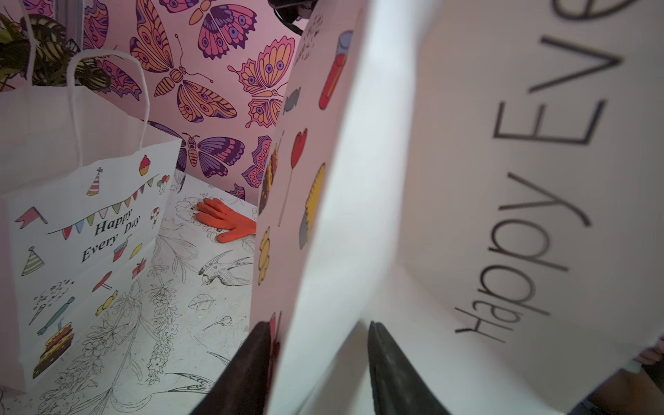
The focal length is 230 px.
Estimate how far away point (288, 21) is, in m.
0.227
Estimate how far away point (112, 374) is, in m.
0.320
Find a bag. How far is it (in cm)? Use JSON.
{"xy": [81, 219], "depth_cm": 23.6}
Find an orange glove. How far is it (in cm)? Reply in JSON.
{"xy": [215, 213], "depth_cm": 62.6}
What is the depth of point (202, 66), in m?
0.620
